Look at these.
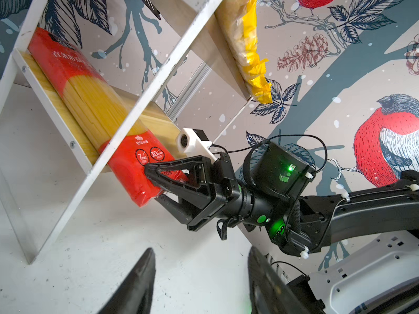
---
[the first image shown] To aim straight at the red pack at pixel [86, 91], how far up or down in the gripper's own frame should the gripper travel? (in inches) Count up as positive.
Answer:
2.1
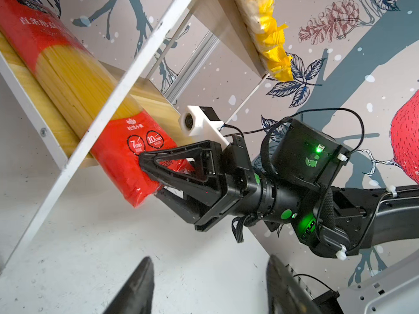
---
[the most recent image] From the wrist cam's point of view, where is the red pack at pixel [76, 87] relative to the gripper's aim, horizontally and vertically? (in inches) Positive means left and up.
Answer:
(5.0, 1.5)
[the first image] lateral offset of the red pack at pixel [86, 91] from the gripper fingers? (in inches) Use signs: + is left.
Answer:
5.6
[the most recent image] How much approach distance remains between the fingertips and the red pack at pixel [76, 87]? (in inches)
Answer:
5.9
